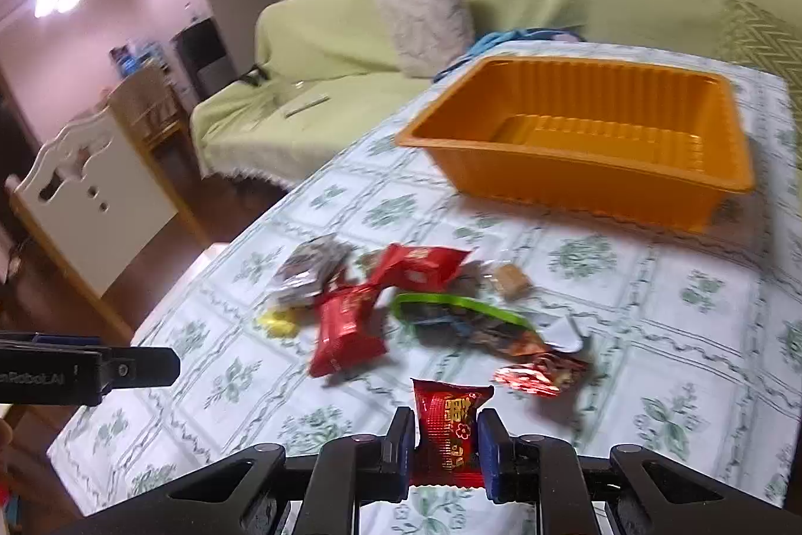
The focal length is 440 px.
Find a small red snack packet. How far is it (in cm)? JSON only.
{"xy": [450, 407], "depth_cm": 13.7}
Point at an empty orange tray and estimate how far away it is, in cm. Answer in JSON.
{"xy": [565, 189], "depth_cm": 31.7}
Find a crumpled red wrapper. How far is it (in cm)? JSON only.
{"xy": [540, 371], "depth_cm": 21.9}
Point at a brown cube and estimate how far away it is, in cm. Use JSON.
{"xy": [512, 279], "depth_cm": 28.7}
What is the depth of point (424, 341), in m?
0.280
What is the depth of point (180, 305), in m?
0.356
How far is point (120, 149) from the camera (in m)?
0.833
